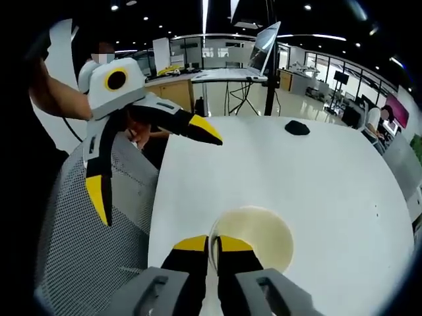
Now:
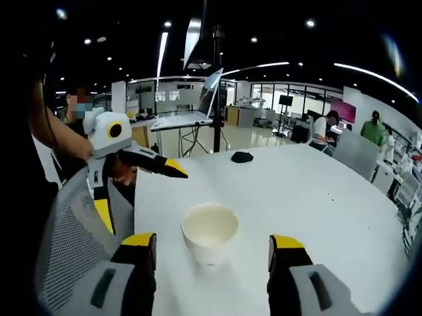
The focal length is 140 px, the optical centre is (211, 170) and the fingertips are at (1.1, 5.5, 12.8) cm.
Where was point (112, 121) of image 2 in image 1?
[112, 68]
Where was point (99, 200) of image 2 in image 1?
[91, 177]
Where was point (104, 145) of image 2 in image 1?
[104, 101]
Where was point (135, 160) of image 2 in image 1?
[150, 116]
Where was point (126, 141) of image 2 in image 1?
[135, 93]
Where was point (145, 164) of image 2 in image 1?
[162, 122]
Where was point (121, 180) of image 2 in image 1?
[136, 142]
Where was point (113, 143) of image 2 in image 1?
[116, 97]
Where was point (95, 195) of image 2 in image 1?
[88, 170]
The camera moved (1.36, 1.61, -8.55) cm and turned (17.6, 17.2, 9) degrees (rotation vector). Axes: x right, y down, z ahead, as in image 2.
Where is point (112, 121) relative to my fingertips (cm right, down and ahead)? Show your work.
Same point in image 1: (112, 68)
Lens distortion: too large to triangulate
Estimated depth ~ 16.6 cm
Right of the camera ~ -15.3 cm
Down from the camera ~ -7.6 cm
Offset = (right, down, depth) - fingertips = (-15.3, -7.6, 16.6) - (1.1, 5.5, 12.8) = (-16.4, -13.1, 3.8) cm
If I closed now, would that point be between the fingertips? no
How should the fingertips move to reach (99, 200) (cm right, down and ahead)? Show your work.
Same point in image 1: (91, 177)
Lens distortion: large, but it has little effect on this depth
With the camera's turn undone = (91, 177) rotated by (-17.6, -17.2, -9) degrees = (-27, 272)
Disparity in x = -27 - 99 = -126 px
Pixels from centre = -27 - 211 = -238 px
Depth = (focal length * move right - pixels from centre * move ahead) / disparity = (140 * 1.36 - (-238) * (-8.55)) / (-126) = (190.4 - 2034.9) / (-126) = -1844.5 / (-126) = 14.6 cm
Right of the camera ~ -15.8 cm
Down from the camera ~ 4.2 cm
Offset = (right, down, depth) - fingertips = (-15.8, 4.2, 14.6) - (1.1, 5.5, 12.8) = (-16.9, -1.3, 1.8) cm
If I closed now, would that point be between the fingertips? no
